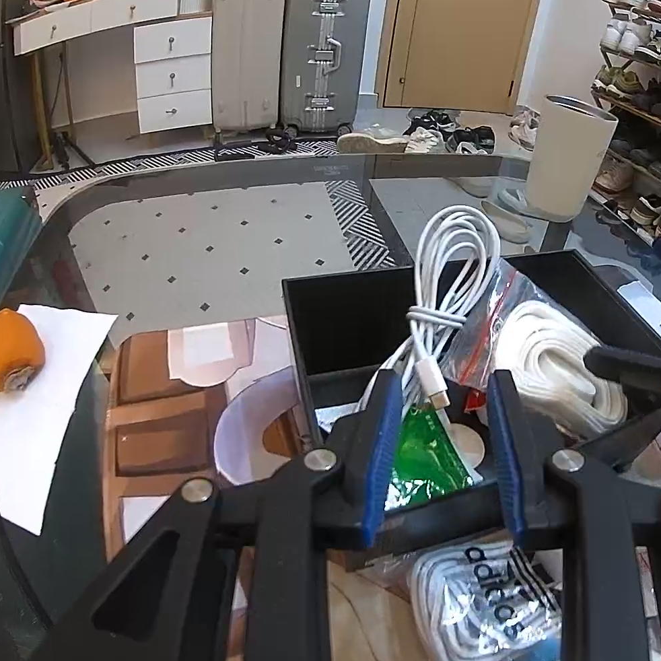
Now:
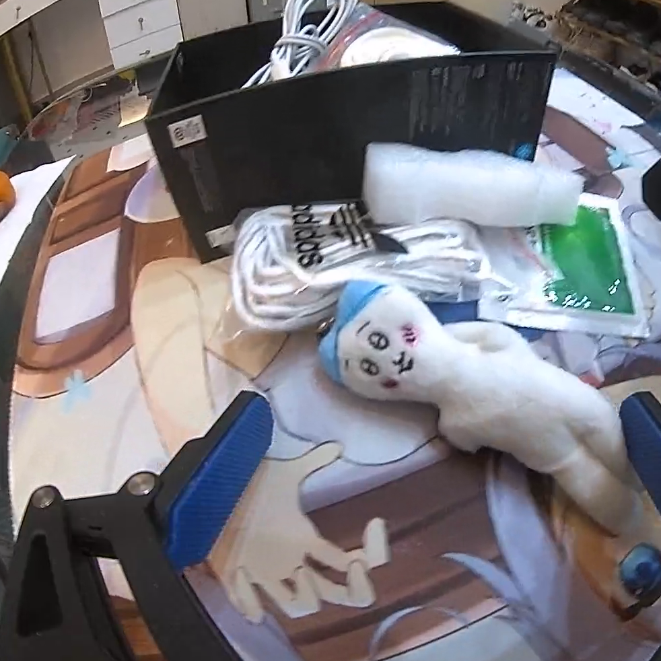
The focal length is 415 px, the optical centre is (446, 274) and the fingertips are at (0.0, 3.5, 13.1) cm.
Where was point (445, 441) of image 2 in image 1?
out of view
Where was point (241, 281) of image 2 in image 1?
[443, 639]
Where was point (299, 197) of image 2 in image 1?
[463, 530]
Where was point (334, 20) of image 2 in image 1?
[475, 282]
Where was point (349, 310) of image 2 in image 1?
out of view
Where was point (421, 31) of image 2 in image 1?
[559, 307]
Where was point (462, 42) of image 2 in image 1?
[595, 323]
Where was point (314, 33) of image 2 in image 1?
[458, 307]
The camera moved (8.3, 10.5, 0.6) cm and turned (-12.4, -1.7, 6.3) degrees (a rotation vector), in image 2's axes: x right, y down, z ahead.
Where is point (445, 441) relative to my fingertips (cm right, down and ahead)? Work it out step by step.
In image 1: out of view, so can't triangulate
Depth ≈ 12.4 cm
Right of the camera ≈ 0.0 cm
Down from the camera ≈ 5.3 cm
Offset = (right, down, depth) - fingertips = (0.0, 5.3, 12.4) - (0.0, 3.5, 13.1) = (0.0, 1.8, -0.7) cm
Would closing now pinch that exact spot? maybe
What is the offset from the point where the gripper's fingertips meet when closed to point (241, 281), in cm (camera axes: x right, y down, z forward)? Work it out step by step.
In image 1: (443, 639)
Lens distortion: too large to triangulate
Depth ≈ 12.4 cm
Right of the camera ≈ -6.7 cm
Down from the camera ≈ 0.2 cm
Offset = (right, down, depth) - fingertips = (-6.7, 0.2, 12.4) - (0.0, 3.5, 13.1) = (-6.7, -3.3, -0.7) cm
Would closing now pinch that exact spot? no
